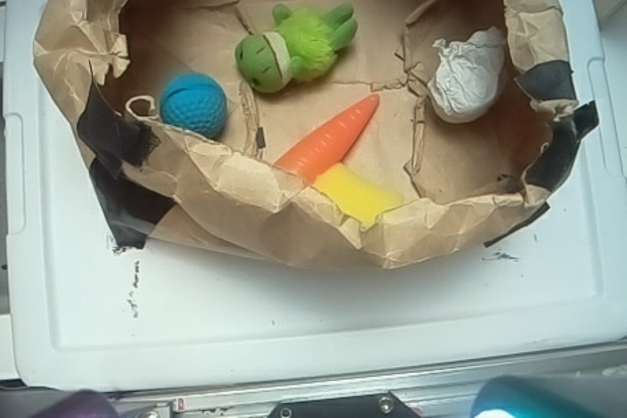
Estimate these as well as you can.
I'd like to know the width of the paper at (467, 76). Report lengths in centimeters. 3.6 cm
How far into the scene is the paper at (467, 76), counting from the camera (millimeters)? 254 mm
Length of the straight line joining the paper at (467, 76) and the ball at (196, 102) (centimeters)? 15.9 cm
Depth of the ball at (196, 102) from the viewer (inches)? 10.6 in
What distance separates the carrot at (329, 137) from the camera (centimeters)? 29.1 cm
